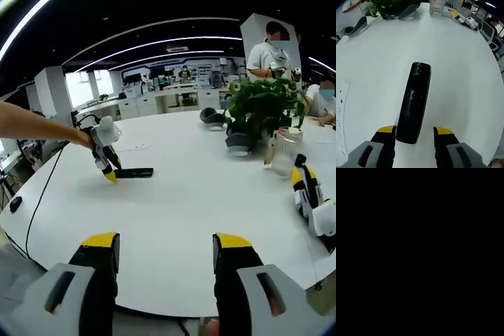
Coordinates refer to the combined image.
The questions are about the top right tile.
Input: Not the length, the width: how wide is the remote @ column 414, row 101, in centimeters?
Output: 3.9 centimeters.
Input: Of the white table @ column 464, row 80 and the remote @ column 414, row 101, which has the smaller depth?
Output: The remote.
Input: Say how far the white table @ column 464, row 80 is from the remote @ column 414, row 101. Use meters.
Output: 0.124 meters.
